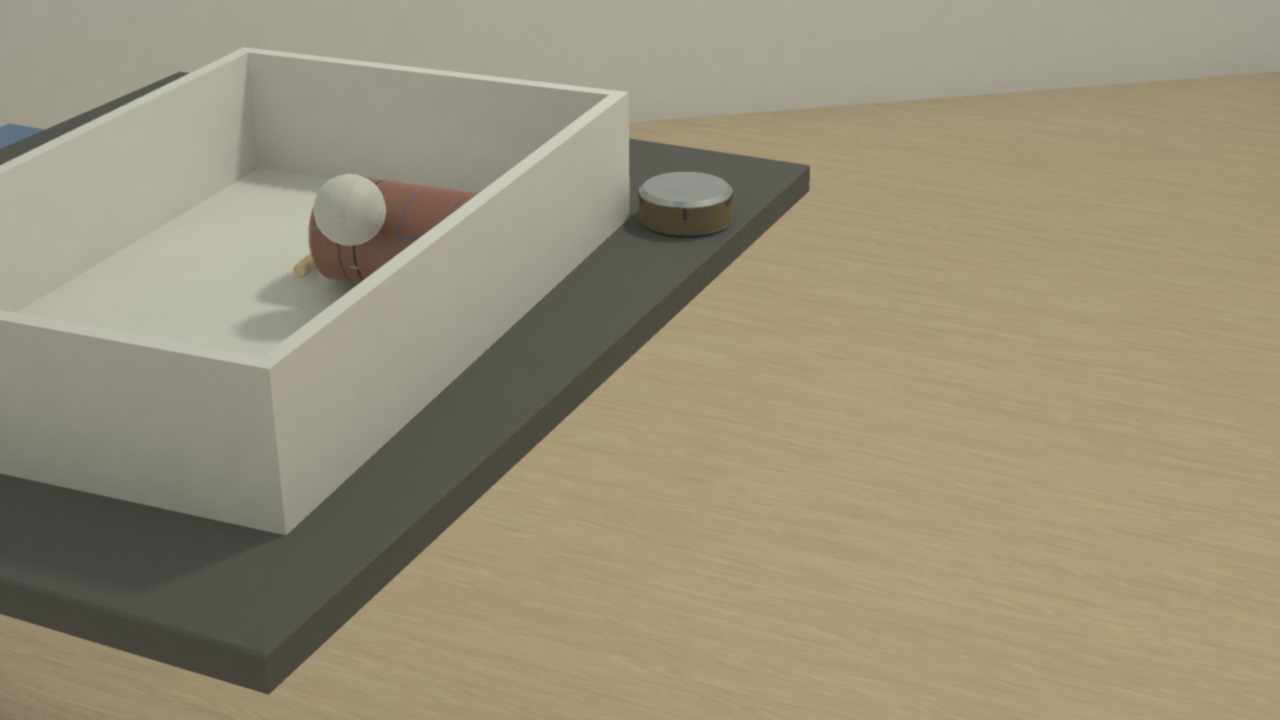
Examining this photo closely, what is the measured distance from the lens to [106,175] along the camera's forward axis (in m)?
1.583

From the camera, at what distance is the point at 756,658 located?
251.6 centimetres

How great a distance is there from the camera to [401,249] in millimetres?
1478

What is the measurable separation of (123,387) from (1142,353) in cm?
252.1

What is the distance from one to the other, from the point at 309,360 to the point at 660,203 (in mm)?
527

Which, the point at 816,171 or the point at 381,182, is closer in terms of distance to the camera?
the point at 381,182

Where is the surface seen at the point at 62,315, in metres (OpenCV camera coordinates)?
(-0.470, -0.036, 1.495)

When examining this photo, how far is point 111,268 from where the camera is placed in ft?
5.191

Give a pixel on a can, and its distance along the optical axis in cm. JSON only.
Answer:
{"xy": [685, 204], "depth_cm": 163.0}

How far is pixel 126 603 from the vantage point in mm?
1120

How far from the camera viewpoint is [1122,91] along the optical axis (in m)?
4.789

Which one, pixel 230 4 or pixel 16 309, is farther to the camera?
pixel 230 4

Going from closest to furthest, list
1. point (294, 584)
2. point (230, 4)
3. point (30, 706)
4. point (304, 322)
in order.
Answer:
point (294, 584) < point (304, 322) < point (30, 706) < point (230, 4)

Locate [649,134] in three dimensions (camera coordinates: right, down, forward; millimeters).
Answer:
(23, -552, 4496)

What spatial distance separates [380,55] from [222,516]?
3284mm

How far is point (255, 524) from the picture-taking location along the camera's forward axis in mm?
1197

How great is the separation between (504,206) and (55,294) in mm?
401

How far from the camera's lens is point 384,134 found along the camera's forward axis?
5.703ft
